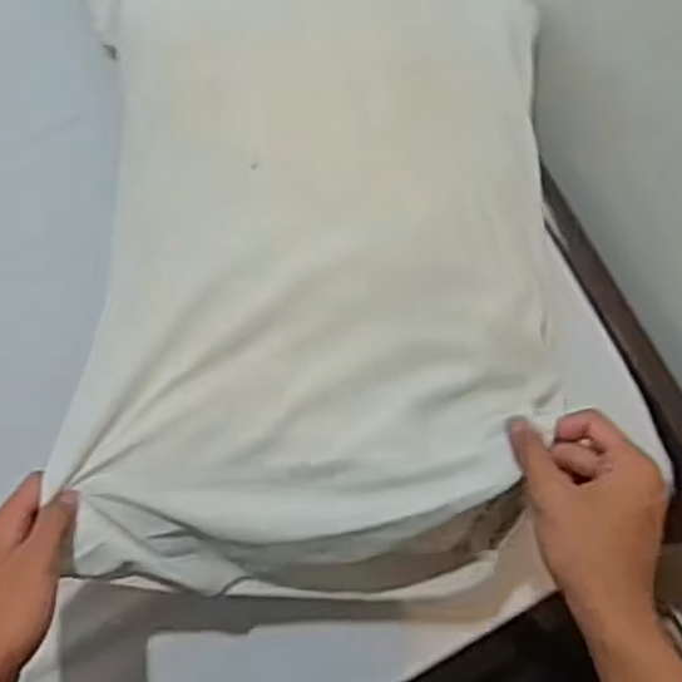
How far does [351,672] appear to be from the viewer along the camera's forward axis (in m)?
0.83

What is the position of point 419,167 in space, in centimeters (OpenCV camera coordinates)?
(6.1, -13.7, 68.9)

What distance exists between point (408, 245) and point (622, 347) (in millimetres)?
335

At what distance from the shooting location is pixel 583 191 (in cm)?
91.8

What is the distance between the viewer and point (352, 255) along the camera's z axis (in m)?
0.66

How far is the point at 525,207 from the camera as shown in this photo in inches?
29.64

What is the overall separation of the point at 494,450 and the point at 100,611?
0.38 meters

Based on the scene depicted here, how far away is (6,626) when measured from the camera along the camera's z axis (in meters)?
0.53

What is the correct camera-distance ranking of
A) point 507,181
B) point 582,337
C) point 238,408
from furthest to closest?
point 582,337 > point 507,181 > point 238,408

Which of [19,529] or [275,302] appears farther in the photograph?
[275,302]

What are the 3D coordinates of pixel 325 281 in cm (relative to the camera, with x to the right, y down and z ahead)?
(-1.2, -4.5, 65.6)

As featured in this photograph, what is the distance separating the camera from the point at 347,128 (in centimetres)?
68.2

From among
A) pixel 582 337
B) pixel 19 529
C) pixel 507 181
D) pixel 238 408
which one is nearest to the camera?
pixel 19 529

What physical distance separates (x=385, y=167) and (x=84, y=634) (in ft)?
1.54

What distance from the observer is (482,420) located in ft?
2.08

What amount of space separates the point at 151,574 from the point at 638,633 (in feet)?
1.04

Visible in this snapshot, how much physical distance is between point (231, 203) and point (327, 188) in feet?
0.25

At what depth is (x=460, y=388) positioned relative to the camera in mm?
643

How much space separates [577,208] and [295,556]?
498mm

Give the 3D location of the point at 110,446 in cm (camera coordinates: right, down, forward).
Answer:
(-16.0, 7.3, 60.8)

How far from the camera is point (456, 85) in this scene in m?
0.74

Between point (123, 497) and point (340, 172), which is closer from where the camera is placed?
point (123, 497)
